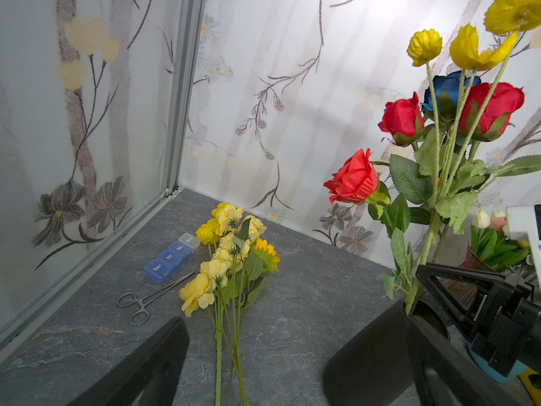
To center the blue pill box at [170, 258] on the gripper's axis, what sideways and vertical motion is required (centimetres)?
Left 23.5 cm; down 20.0 cm.
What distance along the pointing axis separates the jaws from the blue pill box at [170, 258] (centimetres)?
About 27.8 cm.
